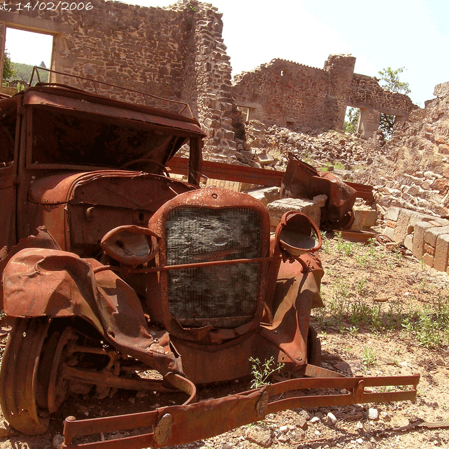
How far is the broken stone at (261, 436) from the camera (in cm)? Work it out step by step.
Endpoints: (245, 432), (272, 439)
True span ~ 16.9 cm
Apparent span = sqrt((272 - 245)**2 + (439 - 432)**2) = 28 px
Focal length ~ 470 px
Distance = focal length * true span / apparent span = 470 * 16.9 / 28 = 283.7 cm
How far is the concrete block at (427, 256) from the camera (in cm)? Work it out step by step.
Endpoints: (430, 245), (426, 264)
True span ~ 32.1 cm
Apparent span = sqrt((430 - 426)**2 + (264 - 245)**2) = 19 px
Distance = focal length * true span / apparent span = 470 * 32.1 / 19 = 794.1 cm
